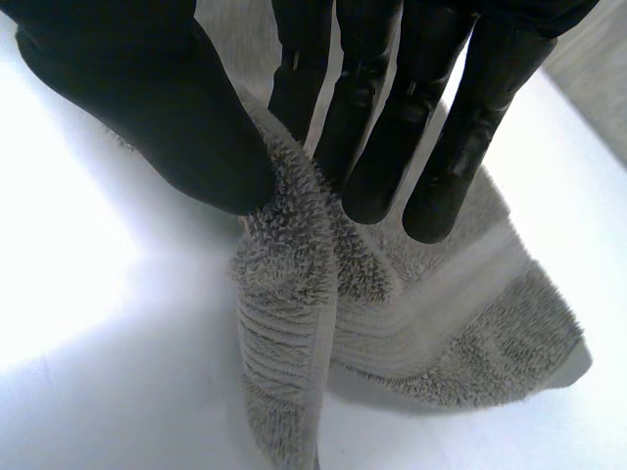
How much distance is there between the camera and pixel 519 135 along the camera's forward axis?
47.4 centimetres

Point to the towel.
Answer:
[295,324]

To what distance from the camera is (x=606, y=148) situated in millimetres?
555

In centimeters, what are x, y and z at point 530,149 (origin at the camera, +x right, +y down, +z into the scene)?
(27.1, -10.1, 47.1)

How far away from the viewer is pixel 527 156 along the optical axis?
1.512ft

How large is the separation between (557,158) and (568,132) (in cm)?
7.4

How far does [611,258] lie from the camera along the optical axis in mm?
438

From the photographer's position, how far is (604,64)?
54.3 centimetres

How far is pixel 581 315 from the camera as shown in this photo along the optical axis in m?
0.380

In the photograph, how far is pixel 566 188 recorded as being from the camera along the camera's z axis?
466 millimetres

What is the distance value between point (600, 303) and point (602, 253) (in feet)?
0.234

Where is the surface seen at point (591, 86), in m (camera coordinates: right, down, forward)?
(0.413, -0.213, 0.561)

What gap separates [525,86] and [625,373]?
0.389 metres

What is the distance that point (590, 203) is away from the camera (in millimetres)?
472

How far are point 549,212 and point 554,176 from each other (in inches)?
2.50
